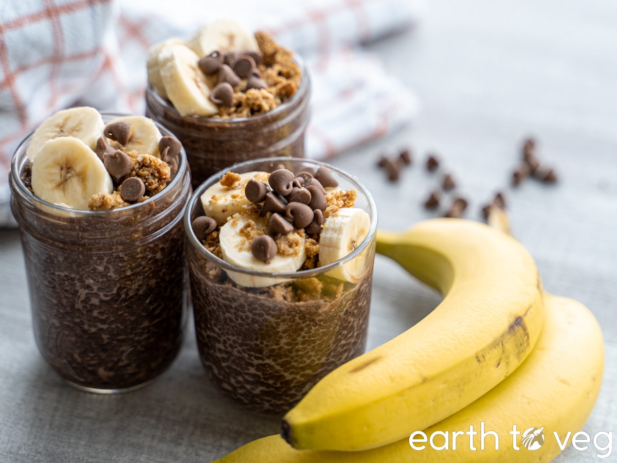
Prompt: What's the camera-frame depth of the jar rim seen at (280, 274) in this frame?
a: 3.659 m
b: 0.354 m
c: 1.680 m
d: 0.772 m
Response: b: 0.354 m

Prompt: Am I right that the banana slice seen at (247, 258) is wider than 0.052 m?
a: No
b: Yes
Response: a: No

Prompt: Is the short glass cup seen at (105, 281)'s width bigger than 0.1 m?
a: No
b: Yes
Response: a: No

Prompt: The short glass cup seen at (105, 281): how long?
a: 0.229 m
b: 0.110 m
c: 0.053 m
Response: b: 0.110 m

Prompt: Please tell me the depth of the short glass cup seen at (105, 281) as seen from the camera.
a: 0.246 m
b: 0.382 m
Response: b: 0.382 m

